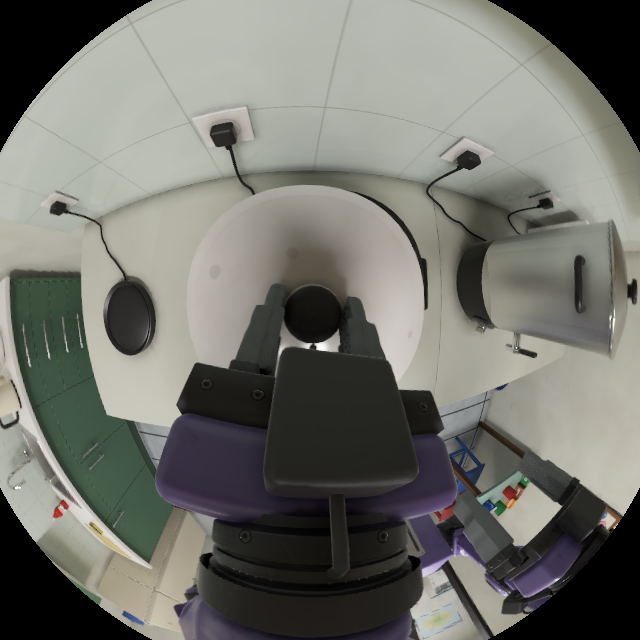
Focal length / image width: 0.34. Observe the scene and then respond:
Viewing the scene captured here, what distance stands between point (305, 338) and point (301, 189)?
0.456ft

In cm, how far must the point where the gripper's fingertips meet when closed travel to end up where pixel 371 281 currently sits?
5.8

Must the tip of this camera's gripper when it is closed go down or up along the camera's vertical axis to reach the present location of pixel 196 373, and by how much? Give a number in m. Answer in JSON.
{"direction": "down", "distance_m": 0.028}

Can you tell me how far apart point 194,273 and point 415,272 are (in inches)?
8.51

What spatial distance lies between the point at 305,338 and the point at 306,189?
13.9 centimetres

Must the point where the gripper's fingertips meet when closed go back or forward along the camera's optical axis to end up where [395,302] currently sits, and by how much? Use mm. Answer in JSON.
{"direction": "forward", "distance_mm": 34}

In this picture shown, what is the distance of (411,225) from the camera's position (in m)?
0.441

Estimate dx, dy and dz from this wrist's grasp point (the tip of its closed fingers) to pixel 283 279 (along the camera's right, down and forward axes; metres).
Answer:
(-0.024, -0.022, 0.011)

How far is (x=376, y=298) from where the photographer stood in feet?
0.602

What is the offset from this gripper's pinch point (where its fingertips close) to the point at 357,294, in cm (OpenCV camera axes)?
(3.6, -1.1, 2.0)

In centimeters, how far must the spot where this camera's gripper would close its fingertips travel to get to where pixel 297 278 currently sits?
2.9

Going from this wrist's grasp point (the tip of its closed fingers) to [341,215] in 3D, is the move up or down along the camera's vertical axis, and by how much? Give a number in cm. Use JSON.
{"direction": "up", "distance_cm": 8.3}

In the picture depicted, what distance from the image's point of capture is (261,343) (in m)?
0.097

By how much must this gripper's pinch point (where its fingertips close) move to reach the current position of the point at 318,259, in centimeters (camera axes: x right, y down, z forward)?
(0.3, -3.9, 1.2)

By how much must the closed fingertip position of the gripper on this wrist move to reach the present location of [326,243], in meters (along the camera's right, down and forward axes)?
(0.010, -0.053, 0.014)

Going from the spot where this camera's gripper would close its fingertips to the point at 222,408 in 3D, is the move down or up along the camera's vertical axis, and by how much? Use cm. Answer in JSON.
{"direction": "down", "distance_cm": 3.7}

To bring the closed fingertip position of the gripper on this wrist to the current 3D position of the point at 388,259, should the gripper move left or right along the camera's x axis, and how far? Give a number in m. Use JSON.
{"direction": "right", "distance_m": 0.067}

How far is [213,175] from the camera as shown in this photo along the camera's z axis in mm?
360

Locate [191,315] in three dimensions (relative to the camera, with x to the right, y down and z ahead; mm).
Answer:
(-123, -4, 184)

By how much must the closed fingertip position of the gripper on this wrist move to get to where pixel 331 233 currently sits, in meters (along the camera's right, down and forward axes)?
(0.014, -0.063, 0.016)
